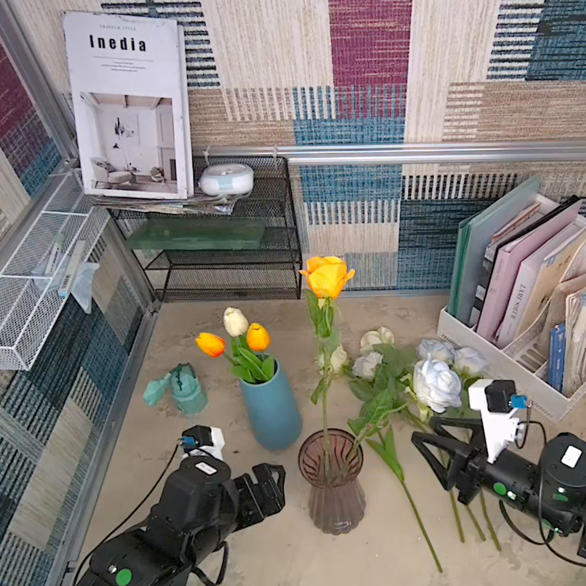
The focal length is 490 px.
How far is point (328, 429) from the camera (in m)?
0.746
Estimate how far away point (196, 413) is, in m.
1.017
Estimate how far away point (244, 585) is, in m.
0.816
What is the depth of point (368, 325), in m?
1.175
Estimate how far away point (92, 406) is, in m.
1.014
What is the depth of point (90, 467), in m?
0.998
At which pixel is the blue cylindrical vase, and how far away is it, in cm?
(269, 402), 81.3 cm
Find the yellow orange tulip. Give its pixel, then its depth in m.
(258, 337), 0.722 m
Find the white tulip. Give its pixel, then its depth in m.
(235, 323), 0.746 m
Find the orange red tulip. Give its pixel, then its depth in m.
(214, 345), 0.743 m
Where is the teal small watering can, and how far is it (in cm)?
(189, 395), 97.7 cm
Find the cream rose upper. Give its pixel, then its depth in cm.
(382, 336), 109.1 cm
